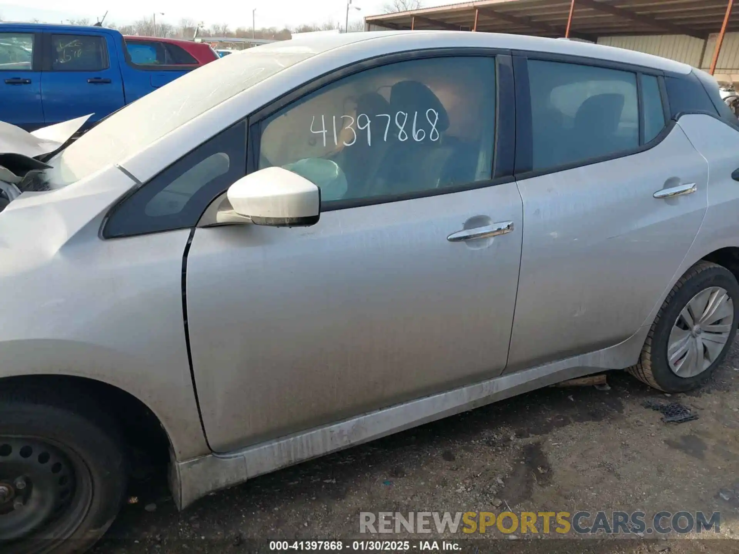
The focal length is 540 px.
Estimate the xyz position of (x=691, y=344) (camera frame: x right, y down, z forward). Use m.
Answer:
(1.69, 0.36, 2.86)

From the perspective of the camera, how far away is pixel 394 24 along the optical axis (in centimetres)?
2691

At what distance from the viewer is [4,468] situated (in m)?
1.59

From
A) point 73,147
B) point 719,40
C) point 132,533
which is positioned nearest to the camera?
point 132,533

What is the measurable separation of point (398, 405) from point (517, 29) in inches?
979

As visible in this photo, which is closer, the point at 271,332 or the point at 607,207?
the point at 271,332

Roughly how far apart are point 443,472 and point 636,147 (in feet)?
5.54

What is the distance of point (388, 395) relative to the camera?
2.05m

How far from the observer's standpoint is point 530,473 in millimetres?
2332

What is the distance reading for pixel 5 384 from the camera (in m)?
1.53

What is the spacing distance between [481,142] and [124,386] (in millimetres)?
1534

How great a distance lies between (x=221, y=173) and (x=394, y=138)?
650mm

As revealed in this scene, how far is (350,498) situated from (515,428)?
0.93m

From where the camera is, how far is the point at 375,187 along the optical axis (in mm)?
1919

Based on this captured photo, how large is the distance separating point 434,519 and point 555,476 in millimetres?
602

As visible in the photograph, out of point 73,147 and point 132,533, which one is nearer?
point 132,533

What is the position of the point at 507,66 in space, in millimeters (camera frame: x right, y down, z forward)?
(556, -849, 2191)

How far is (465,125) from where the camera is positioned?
212cm

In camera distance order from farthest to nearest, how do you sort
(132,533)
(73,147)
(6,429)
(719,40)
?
1. (719,40)
2. (73,147)
3. (132,533)
4. (6,429)

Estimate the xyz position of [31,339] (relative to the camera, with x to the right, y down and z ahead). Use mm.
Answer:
(-899, 165, 1448)

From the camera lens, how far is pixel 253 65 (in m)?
2.12

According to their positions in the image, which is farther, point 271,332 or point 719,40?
point 719,40

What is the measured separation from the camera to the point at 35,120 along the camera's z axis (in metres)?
6.90
